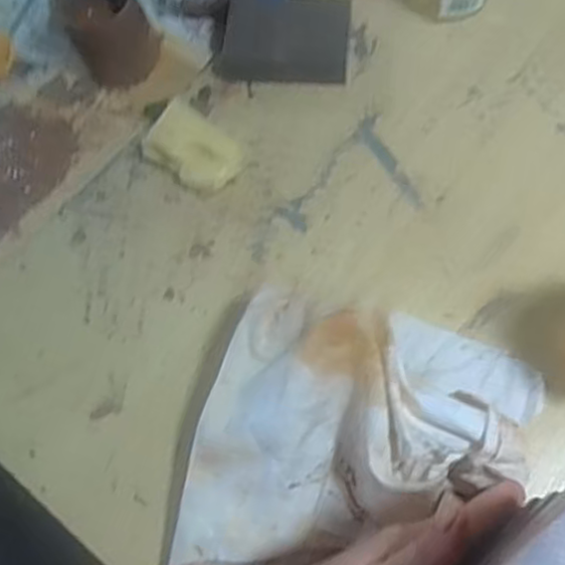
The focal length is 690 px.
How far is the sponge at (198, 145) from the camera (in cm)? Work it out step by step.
Endpoints: (154, 121), (231, 181)
True span ≈ 7.2 cm
Span in the image = √((231 − 154)² + (181 − 121)²) = 98 px
Distance from the camera = focal length × true span / span in the image = 690 × 7.2 / 98 = 50.7 cm
